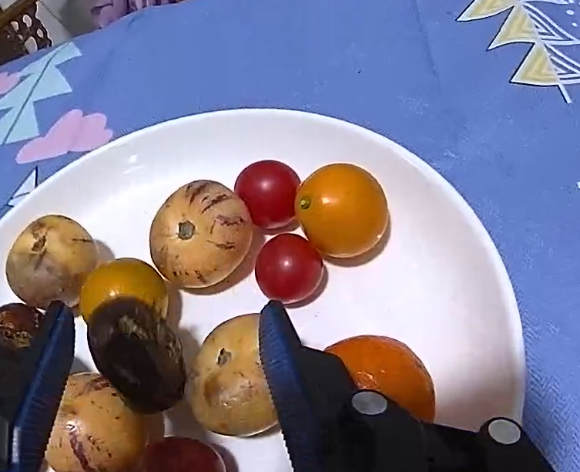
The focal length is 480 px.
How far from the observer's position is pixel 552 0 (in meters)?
0.284

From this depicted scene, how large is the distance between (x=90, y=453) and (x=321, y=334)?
3.89 inches

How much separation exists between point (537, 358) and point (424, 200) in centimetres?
8.1

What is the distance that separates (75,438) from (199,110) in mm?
221

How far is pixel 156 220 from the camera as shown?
0.664ft

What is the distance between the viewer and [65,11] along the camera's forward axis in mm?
1126

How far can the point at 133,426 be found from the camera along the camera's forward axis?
15.2 cm

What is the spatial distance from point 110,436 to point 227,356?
50 millimetres

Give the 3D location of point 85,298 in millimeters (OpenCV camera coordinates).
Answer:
(-82, 27, 181)

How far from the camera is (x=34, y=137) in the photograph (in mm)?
328

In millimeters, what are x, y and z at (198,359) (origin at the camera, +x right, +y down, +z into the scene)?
(-30, 43, 159)

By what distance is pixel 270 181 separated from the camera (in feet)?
0.673

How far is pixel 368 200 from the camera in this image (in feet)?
0.603

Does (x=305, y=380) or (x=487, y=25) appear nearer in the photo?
(x=305, y=380)

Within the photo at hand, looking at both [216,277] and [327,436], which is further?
[216,277]

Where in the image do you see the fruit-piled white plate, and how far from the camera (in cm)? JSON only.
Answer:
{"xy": [434, 283], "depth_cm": 18.2}

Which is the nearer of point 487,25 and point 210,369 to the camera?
point 210,369

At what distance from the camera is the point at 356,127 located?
8.36 inches
